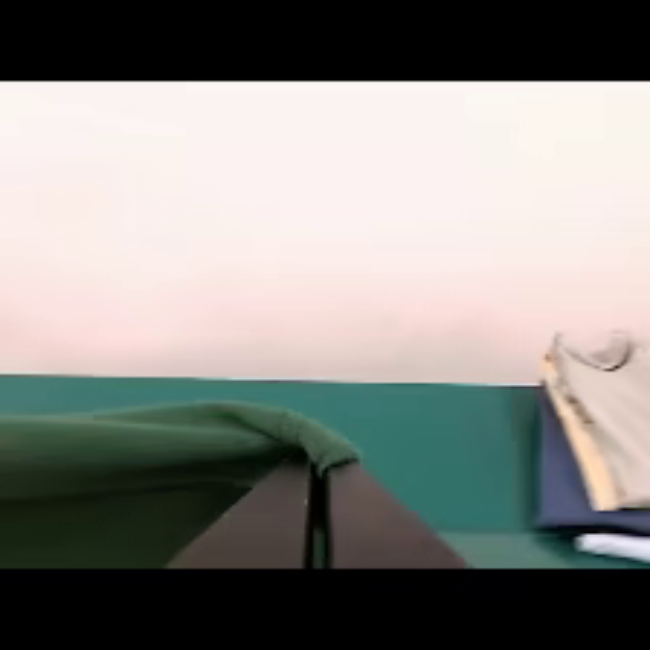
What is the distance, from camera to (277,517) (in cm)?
12.2

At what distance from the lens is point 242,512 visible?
0.411 ft

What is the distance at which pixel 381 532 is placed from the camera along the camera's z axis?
11.7 cm

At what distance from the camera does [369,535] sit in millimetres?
116

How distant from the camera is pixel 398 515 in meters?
0.124

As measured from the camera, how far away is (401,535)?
11.6 cm
